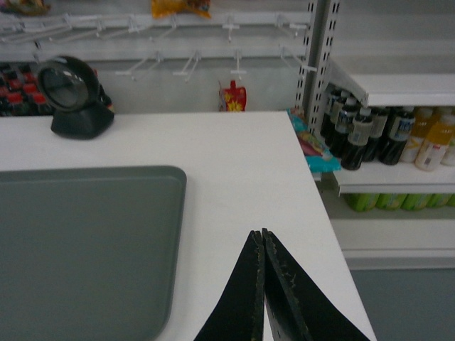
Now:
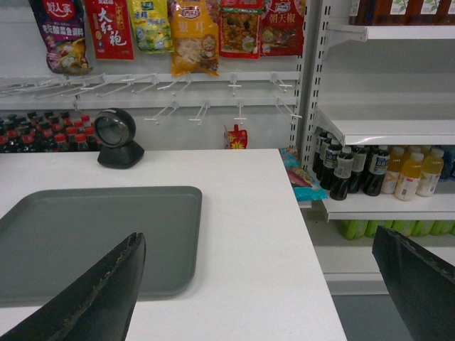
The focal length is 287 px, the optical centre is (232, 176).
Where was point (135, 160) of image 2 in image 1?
[101, 128]
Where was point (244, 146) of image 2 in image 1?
[243, 107]
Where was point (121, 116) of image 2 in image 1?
[74, 68]
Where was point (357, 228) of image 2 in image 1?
[368, 200]
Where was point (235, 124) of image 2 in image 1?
[232, 80]
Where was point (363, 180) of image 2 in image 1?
[380, 147]
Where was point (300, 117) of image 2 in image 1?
[311, 71]
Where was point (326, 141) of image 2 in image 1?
[339, 100]
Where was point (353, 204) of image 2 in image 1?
[367, 174]
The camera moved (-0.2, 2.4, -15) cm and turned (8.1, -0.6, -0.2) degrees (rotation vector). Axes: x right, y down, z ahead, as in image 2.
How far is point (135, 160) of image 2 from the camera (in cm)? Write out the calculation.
Match in image 1: (101, 128)
Lens distortion: small
Without the rotation = (101, 128) rotated by (-8.1, 0.6, 0.2) degrees = (106, 169)
Shift in x = 106 - 135 = -29 px
Pixels from centre = 106 - 232 = -126 px
Depth = (focal length * move right - pixels from centre * move ahead) / shift = (287 * (-0.2) - (-126) * (-15)) / (-29) = (-57.4 - 1890) / (-29) = -1947.4 / (-29) = 67.2 cm
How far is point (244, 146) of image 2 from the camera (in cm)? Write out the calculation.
Match in image 1: (243, 107)
Lens distortion: small
Without the rotation = (243, 107) rotated by (-8.1, 0.6, 0.2) degrees = (246, 149)
Shift in y = 149 - 146 = 3 px, too small to triangulate
Depth ≈ 117.5 cm
